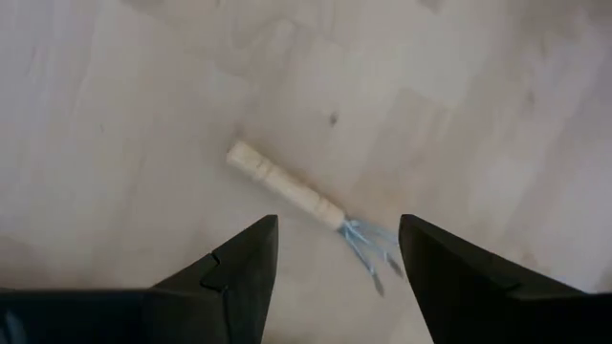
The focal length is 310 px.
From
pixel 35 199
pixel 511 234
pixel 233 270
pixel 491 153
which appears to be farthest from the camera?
pixel 511 234

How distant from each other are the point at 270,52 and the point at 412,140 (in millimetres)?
120

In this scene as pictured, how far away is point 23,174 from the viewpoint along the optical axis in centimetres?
19.2

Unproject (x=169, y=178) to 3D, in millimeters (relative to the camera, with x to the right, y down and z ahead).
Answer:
(-93, 3, 208)

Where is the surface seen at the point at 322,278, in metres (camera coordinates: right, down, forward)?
(0.012, 0.085, 0.248)

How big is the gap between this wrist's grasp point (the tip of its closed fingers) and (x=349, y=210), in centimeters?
12.9

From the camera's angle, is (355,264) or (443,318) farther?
(355,264)

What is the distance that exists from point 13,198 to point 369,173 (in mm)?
238

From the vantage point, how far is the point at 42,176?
7.66 inches

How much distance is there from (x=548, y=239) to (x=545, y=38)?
17.2 cm

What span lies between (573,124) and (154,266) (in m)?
0.345

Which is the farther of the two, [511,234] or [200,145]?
[511,234]

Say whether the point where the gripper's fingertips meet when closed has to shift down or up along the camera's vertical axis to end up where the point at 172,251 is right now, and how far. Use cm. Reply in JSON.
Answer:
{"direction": "down", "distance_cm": 3.8}

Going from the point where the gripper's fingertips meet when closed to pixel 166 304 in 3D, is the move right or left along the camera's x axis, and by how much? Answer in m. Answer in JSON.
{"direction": "left", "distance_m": 0.029}

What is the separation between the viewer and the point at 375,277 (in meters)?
0.256

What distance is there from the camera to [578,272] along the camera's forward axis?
292mm

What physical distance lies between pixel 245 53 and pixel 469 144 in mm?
179

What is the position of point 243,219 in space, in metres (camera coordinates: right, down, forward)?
(-0.046, 0.033, 0.224)

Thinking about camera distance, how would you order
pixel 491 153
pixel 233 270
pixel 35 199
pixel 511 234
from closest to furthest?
pixel 233 270
pixel 35 199
pixel 491 153
pixel 511 234

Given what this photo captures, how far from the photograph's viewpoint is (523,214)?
264 mm

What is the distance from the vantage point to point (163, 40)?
0.185 m

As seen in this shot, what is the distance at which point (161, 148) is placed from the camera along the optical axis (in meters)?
0.202

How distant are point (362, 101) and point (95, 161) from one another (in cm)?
18.2

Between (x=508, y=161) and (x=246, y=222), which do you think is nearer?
(x=246, y=222)

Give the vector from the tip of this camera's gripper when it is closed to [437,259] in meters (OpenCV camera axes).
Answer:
(0.023, 0.004, -0.030)

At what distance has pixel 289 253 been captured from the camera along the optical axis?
0.237m

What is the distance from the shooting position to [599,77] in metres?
0.239
